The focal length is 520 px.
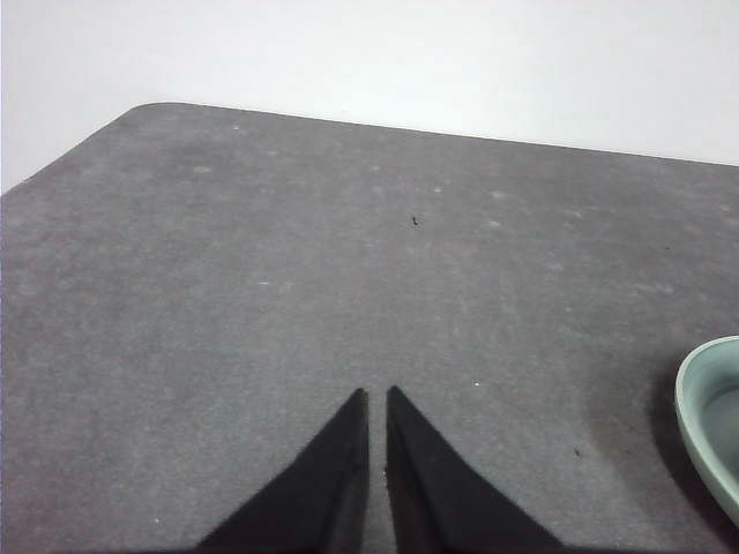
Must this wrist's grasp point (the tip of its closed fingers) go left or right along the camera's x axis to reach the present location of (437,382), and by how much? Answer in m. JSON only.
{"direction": "right", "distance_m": 0.033}

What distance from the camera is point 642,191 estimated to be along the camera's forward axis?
2.023 ft

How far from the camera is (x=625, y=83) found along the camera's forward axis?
2.220 ft

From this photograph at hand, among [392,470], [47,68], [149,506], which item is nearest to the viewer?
[392,470]

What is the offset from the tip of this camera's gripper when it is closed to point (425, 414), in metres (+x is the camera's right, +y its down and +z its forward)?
(0.025, 0.045, 0.160)

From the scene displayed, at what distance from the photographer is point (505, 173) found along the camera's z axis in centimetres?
61.5

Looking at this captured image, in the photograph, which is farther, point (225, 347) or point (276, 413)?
point (225, 347)

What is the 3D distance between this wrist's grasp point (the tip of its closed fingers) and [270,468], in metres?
0.145

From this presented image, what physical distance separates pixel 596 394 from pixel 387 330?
0.432 feet

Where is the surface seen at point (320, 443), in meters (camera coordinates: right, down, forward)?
(-0.010, 0.030, 0.095)

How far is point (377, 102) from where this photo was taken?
0.689 meters

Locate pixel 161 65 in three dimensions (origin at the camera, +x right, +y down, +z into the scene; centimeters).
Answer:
(-27.4, -26.9, 66.5)

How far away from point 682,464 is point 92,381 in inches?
12.30

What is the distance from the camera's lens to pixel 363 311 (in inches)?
14.05

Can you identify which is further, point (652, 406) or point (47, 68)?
point (47, 68)

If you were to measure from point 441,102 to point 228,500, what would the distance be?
0.583 metres

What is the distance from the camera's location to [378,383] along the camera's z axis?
0.299m

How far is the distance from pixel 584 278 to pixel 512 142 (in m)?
0.346

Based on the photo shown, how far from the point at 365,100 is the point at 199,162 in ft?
0.821

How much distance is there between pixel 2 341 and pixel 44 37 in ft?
1.716

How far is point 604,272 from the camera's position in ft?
1.443

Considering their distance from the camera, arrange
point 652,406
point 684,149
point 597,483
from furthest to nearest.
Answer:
1. point 684,149
2. point 652,406
3. point 597,483

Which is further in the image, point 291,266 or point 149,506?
point 291,266

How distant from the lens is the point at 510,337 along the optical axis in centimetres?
35.0

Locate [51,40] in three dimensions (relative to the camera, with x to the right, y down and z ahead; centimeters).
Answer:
(-40.4, -29.3, 64.8)

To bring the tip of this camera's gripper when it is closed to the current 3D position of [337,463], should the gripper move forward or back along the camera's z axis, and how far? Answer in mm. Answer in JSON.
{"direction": "back", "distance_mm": 36}

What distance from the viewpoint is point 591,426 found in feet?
0.954
